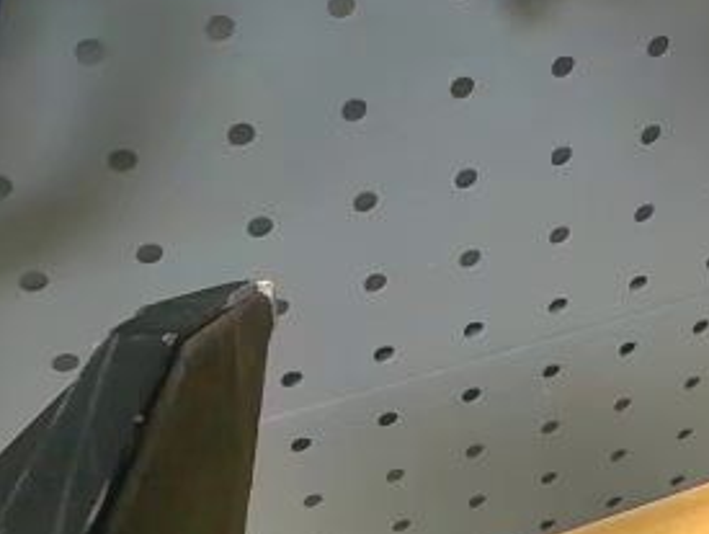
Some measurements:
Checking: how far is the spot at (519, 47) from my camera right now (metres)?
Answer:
0.217 metres.
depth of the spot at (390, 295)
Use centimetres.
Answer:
25.4 centimetres.
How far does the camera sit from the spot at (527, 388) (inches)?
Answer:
11.5 inches.
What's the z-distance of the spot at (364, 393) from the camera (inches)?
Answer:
10.8 inches.
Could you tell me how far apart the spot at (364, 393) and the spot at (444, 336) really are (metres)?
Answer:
0.026 metres.
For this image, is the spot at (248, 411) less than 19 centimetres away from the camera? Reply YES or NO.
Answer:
YES.
